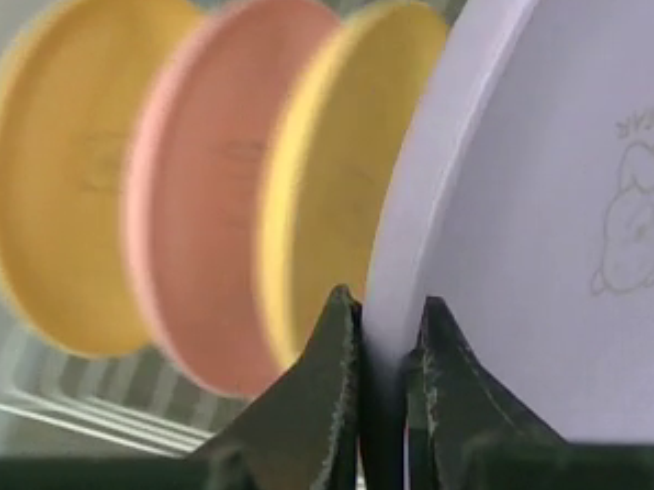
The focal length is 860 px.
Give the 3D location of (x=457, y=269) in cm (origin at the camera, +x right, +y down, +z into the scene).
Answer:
(2.3, 0.4, 15.2)

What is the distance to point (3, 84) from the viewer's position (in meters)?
0.388

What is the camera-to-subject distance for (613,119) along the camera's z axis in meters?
0.172

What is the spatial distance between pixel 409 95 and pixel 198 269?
0.438 ft

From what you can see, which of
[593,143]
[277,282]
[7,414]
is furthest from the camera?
[7,414]

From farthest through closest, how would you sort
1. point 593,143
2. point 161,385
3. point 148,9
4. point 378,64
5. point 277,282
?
point 161,385 → point 148,9 → point 378,64 → point 277,282 → point 593,143

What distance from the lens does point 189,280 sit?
391 mm

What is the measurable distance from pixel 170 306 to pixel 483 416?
0.295 metres

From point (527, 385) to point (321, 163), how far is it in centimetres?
19.2

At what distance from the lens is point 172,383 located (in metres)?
0.528

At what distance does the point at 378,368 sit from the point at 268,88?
13.03 inches

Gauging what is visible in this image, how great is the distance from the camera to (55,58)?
0.427 m

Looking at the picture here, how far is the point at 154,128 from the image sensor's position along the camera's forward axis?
1.160ft

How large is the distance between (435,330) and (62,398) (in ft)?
1.571

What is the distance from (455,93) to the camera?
0.369 feet

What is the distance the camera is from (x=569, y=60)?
156 millimetres

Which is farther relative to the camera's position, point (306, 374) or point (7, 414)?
point (7, 414)

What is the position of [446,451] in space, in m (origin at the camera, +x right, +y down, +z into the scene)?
(0.011, 0.019, 0.080)

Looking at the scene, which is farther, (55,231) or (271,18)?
(55,231)

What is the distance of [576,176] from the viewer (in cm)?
17.2

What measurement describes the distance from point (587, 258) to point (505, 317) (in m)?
0.029

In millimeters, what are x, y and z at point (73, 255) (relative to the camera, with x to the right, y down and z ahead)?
(-129, 5, 456)

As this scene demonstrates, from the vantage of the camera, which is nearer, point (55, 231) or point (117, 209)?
point (55, 231)
